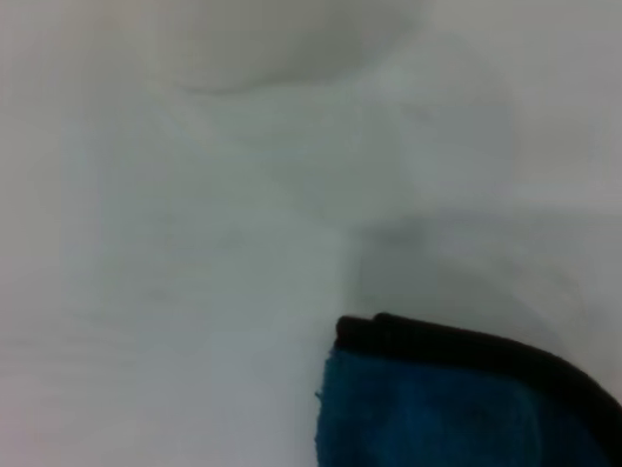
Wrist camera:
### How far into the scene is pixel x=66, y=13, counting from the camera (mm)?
approx. 206mm

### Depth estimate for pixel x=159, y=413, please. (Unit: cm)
approx. 19cm

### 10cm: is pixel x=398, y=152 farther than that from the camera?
yes

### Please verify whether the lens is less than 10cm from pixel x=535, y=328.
no

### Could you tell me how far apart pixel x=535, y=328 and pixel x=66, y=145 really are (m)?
approx. 0.15m

